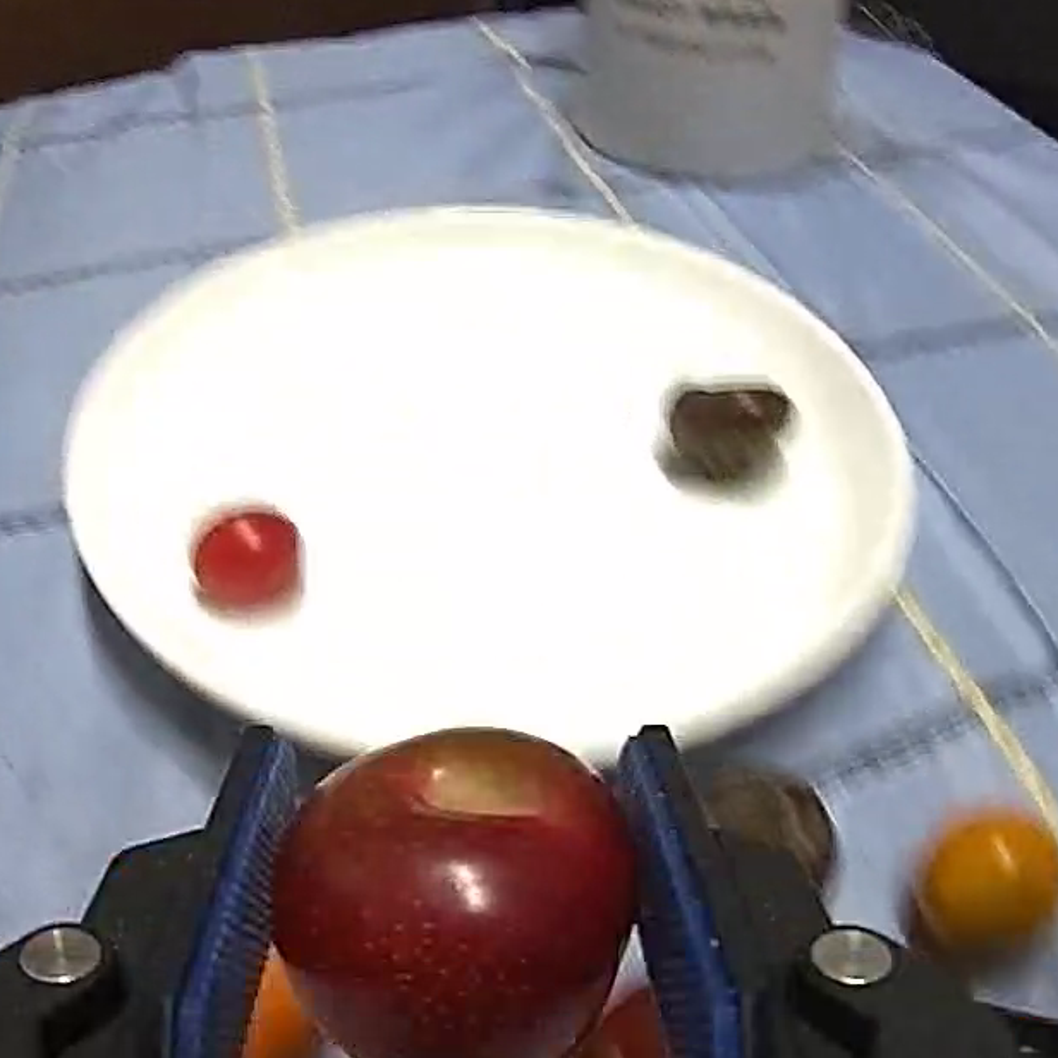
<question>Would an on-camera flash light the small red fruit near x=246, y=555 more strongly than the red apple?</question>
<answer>no</answer>
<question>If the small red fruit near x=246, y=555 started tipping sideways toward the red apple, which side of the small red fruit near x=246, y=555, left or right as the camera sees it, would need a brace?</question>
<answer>right</answer>
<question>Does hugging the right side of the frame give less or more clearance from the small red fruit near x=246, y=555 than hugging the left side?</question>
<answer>more</answer>
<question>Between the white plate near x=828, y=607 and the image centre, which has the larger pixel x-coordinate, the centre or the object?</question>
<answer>the object</answer>
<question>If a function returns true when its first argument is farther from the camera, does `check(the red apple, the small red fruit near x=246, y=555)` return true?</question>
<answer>no</answer>
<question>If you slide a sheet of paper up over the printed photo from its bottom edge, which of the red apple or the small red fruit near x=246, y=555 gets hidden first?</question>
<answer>the red apple</answer>
